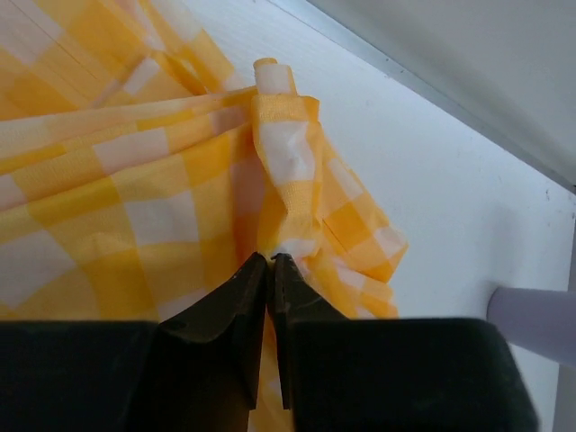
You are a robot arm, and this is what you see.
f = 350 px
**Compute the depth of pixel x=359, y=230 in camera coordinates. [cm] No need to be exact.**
23 cm or so.

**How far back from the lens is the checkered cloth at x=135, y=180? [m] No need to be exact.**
Roughly 0.17 m.

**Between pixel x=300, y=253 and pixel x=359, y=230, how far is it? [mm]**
Close to 89 mm.

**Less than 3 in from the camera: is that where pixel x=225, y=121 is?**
No.

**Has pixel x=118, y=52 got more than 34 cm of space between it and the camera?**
No.

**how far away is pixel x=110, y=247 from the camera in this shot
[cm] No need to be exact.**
That's 16 cm.

